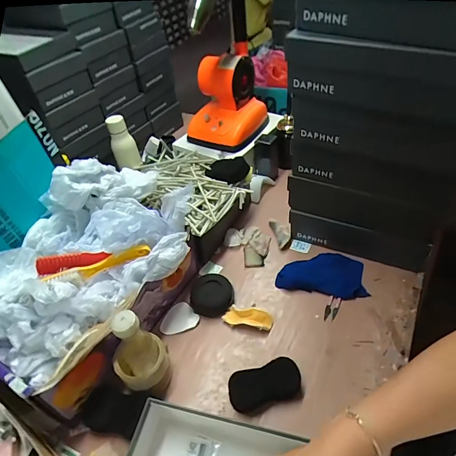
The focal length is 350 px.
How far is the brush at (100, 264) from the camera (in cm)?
66.6
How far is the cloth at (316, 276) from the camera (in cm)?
78.7
